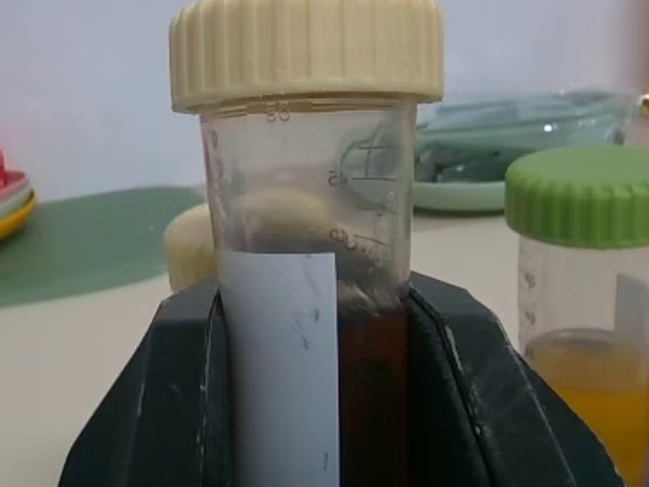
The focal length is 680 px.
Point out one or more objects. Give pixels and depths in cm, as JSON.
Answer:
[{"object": "dark brown test tube", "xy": [302, 182], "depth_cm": 7.8}]

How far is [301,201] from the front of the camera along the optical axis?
78 mm

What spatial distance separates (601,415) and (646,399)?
0.01m

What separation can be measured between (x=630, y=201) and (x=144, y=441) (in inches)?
4.17

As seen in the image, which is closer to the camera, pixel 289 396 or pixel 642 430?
pixel 289 396

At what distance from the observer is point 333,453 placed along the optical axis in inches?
3.14

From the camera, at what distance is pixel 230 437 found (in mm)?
81

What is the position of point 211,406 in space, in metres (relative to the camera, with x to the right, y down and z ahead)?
(-0.011, 0.016, 0.068)

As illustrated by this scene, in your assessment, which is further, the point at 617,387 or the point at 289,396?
the point at 617,387

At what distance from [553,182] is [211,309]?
8.3 centimetres

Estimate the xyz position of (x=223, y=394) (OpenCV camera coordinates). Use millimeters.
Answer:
(-11, 17, 77)

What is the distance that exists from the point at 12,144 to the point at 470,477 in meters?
0.59

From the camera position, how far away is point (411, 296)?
8.8cm

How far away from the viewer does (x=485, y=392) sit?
0.226 ft

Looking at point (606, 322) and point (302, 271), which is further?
point (606, 322)

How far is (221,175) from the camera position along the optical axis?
0.08 metres

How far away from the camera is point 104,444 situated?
63mm

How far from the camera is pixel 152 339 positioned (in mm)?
75
